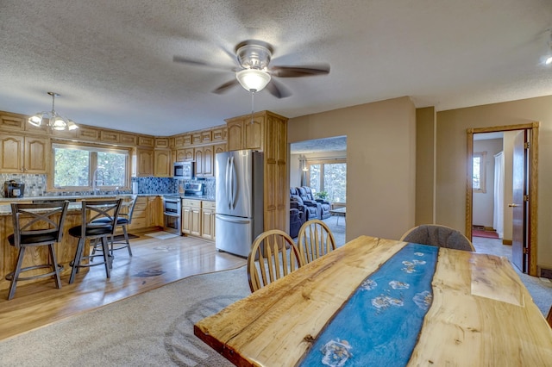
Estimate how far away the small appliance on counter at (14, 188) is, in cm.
425.4
